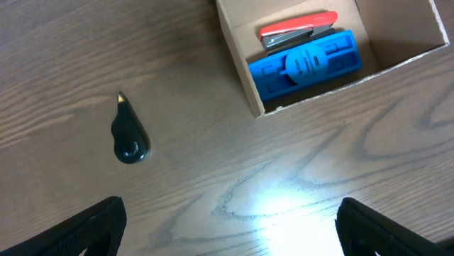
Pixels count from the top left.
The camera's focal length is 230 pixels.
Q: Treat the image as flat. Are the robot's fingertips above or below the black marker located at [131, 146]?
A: below
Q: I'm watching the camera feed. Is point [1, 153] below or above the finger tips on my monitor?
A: above
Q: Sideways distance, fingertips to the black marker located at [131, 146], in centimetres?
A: left by 13.1 cm
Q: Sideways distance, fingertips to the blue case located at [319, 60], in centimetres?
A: right by 11.5 cm
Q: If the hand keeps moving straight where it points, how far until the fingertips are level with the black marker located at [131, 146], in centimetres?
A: around 19.6 cm
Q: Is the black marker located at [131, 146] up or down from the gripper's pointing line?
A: down
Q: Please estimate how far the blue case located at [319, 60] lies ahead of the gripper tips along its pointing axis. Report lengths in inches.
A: around 9.0 in
